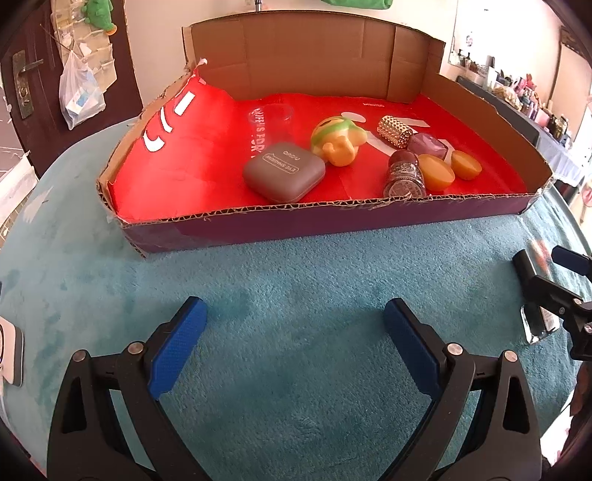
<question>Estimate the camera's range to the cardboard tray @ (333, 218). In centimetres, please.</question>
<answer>11.5cm.</answer>
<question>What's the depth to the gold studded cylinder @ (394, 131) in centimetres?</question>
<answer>19.5cm.</answer>
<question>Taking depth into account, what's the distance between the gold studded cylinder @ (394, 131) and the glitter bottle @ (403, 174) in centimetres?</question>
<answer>8.8cm.</answer>
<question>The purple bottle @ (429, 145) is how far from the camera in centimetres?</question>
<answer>18.2cm.</answer>
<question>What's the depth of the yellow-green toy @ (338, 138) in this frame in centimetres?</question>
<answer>15.0cm.</answer>
